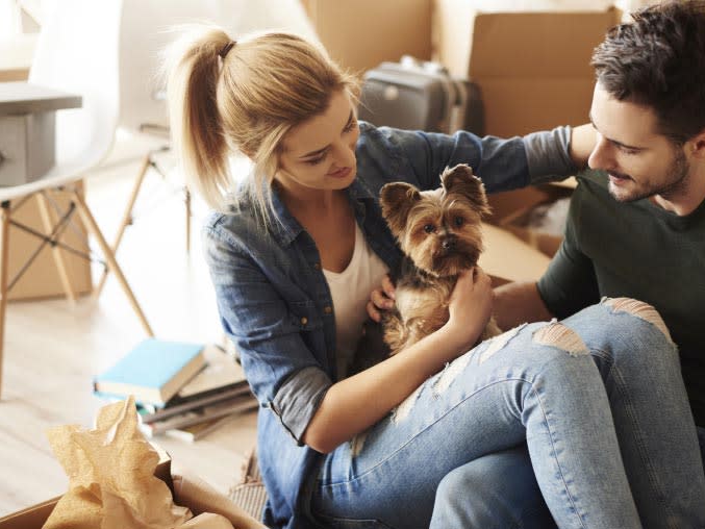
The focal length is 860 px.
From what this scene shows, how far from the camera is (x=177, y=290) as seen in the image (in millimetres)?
3265

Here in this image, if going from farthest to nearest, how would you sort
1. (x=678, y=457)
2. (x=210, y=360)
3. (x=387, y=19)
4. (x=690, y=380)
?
(x=387, y=19) > (x=210, y=360) > (x=690, y=380) > (x=678, y=457)

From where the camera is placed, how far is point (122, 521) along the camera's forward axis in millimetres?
1360

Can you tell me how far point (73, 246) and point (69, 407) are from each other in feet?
2.59

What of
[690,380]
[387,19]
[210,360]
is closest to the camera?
[690,380]

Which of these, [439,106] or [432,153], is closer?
[432,153]

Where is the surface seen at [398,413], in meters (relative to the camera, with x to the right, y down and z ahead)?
(0.08, 0.26, 1.47)

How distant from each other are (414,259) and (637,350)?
44 cm

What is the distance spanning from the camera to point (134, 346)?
2.81m

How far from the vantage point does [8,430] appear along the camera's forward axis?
2413mm

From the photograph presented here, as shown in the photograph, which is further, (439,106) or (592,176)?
(439,106)

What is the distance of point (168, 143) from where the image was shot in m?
3.07

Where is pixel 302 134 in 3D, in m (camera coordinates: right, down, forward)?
(-0.08, -0.22, 1.45)

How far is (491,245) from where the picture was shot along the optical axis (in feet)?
8.26

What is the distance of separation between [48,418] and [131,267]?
3.54 ft

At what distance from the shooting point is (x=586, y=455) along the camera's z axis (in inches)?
48.6

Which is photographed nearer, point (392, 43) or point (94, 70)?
point (94, 70)

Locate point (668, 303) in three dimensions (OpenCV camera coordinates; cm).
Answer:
(58, 7, 158)

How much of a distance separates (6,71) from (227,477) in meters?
1.57

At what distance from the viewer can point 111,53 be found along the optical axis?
8.92ft

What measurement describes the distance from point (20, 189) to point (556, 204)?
1581mm

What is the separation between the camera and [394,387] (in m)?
1.46

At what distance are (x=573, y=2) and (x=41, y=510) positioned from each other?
2.25 metres
